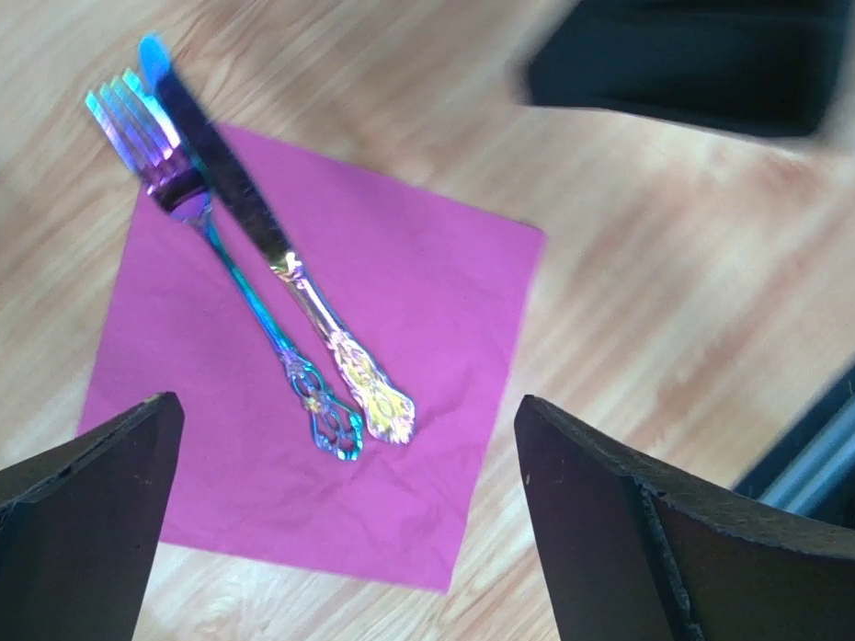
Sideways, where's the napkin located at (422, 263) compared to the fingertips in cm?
4 centimeters right
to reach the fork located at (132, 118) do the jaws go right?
No
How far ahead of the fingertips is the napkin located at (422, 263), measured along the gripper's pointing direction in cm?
~14 centimeters
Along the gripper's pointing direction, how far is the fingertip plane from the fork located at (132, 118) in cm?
~17 centimeters
